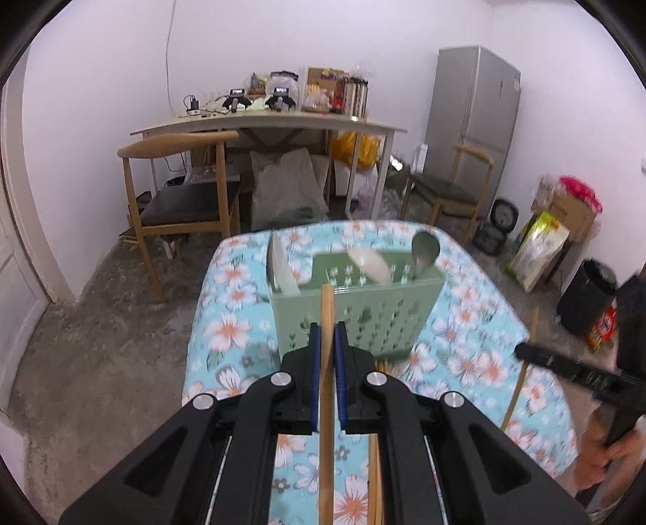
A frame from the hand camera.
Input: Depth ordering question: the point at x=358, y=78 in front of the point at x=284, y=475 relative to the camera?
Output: no
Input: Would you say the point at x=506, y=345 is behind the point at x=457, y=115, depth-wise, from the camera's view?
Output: no
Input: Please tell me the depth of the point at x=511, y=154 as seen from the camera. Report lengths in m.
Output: 1.65
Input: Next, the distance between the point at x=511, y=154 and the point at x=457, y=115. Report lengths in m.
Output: 0.69
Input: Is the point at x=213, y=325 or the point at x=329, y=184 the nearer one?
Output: point at x=213, y=325
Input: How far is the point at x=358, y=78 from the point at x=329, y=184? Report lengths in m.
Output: 0.94
